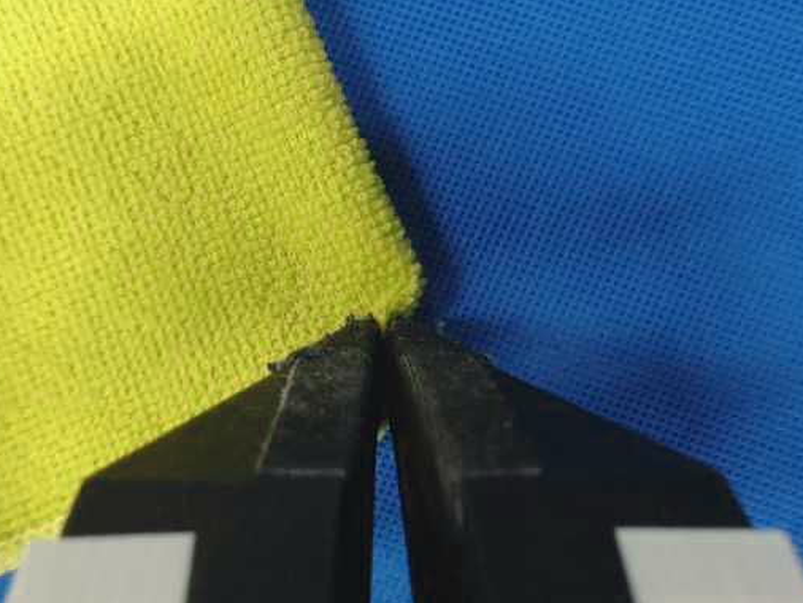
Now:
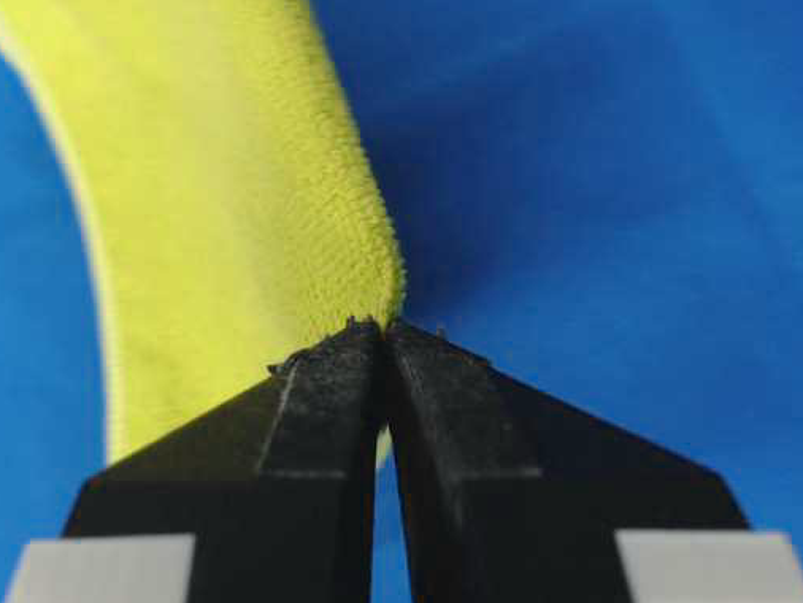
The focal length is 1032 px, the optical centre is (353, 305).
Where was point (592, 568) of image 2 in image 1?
on the gripper
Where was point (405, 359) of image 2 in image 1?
on the gripper
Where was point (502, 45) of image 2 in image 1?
out of view
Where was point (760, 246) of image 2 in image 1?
out of view
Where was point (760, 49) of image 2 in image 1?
out of view
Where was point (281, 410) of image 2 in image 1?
on the gripper
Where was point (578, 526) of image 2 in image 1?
on the gripper
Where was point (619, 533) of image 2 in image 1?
on the gripper
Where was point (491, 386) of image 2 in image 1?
on the gripper
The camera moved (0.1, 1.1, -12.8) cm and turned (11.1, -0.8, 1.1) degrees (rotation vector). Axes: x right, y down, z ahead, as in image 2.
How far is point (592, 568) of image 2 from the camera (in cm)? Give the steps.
Match in image 1: it moves with the camera, so can't triangulate
Estimated depth ≈ 7.8 cm
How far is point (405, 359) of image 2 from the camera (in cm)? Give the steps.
Match in image 1: it moves with the camera, so can't triangulate
Estimated depth ≈ 12.9 cm
